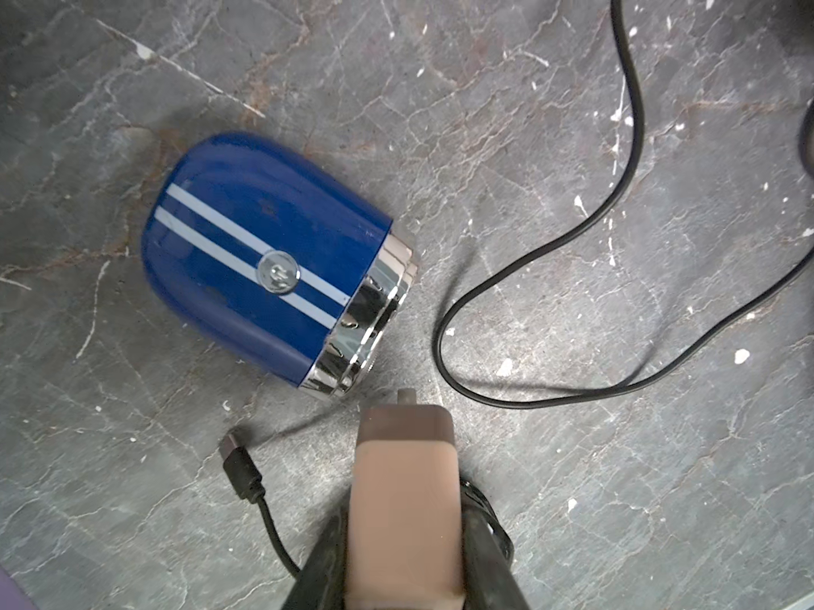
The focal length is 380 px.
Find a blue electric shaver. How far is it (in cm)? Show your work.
Position in the image: (268, 259)
Endpoints: (225, 346), (326, 174)
Apparent size = √((326 − 225)² + (346 − 174)²) = 199 px
True size ≈ 5.3 cm
Distance = focal length × true size ÷ apparent size = 380 × 5.3 ÷ 199 = 10.1 cm
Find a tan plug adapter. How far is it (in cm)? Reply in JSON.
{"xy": [403, 466], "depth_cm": 9.3}
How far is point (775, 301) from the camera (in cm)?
16.7
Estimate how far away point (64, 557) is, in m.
0.139
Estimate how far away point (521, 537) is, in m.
0.171
